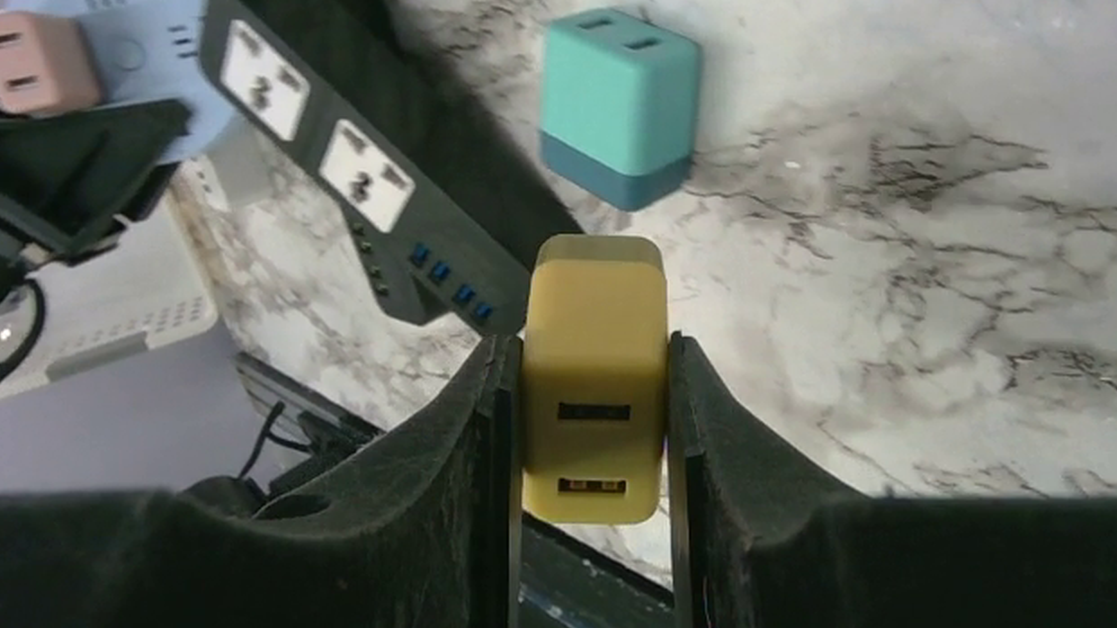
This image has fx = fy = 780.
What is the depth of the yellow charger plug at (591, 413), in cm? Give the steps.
Real span ~ 5.4 cm
Endpoints: (587, 522), (599, 236)
Apparent span = sqrt((599 - 587)**2 + (522 - 236)**2) = 286 px
Distance from the camera = focal length * real span / apparent span = 780 * 5.4 / 286 = 14.7 cm
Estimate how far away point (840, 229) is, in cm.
20.3
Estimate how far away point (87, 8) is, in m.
0.363
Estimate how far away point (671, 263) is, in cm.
25.7
